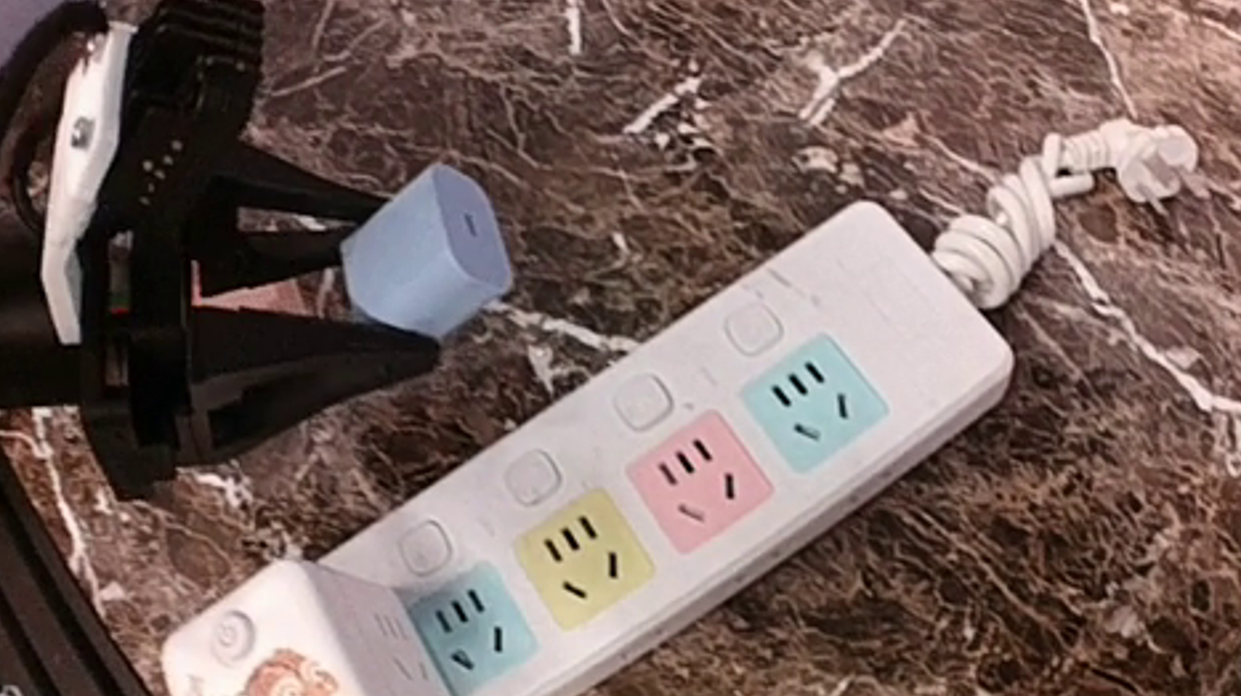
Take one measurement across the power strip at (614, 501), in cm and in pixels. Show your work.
Actual size ≈ 7.9 cm
Edges: (552, 408), (692, 617)
Apparent size = √((692 − 552)² + (617 − 408)²) = 252 px
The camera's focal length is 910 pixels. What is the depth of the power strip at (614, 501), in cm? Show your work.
Depth = focal length × actual size / apparent size = 910 × 7.9 / 252 = 28.5 cm
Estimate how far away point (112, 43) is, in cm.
15.6
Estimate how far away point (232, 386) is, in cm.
21.3
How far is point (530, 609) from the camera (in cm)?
26.0
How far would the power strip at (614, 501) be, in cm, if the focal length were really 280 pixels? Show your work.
Depth = focal length × actual size / apparent size = 280 × 7.9 / 252 = 8.8 cm
